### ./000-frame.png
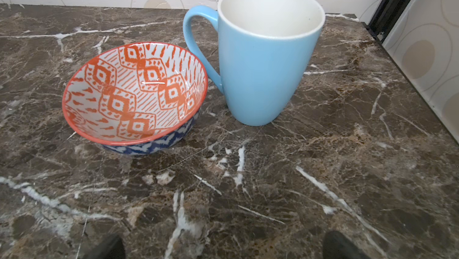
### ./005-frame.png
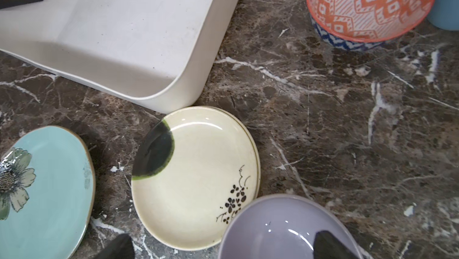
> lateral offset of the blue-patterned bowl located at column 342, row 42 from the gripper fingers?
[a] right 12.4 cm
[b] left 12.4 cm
[a]
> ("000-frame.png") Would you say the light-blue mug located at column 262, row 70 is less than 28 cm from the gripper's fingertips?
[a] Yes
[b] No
[a]
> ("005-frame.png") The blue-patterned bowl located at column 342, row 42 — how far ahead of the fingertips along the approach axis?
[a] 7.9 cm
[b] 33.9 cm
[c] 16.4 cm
[c]
